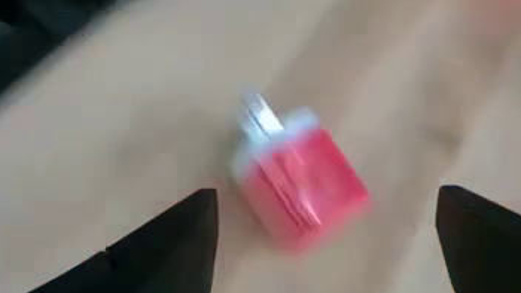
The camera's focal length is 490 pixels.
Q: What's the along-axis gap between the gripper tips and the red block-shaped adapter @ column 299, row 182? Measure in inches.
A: 1.2
